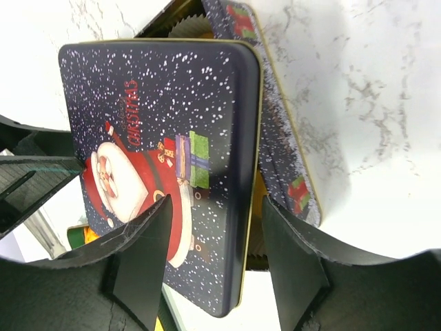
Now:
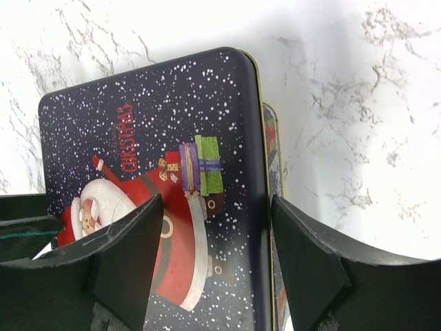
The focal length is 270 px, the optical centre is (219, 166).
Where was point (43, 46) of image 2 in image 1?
[56, 20]
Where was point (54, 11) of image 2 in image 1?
out of view
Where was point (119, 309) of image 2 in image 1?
on the gripper
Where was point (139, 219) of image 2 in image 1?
on the gripper
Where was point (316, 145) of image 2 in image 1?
hidden
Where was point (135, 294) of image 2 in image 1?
on the gripper
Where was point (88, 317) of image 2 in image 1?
on the gripper
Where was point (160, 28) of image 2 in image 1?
out of view
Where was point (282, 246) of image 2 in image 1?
on the gripper
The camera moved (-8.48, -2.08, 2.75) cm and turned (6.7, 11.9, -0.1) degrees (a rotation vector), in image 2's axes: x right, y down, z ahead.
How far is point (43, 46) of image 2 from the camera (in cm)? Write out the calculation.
In image 1: (56, 20)
Lens distortion: small
Without the rotation = (56, 20) rotated by (-6.7, -11.9, 0.1) degrees = (-19, 39)
Parallax in x = -19 - 43 = -62 px
Pixels from centre = -19 - 219 = -238 px
Depth = (focal length × move right - pixels from centre × move ahead) / parallax = (270 × (-8.48) - (-238) × 2.75) / (-62) = (-2289.6 - (-654.5)) / (-62) = -1635.1 / (-62) = 26.4 cm
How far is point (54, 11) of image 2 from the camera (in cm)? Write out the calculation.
In image 1: out of view, so can't triangulate
Estimated depth ≈ 24.7 cm
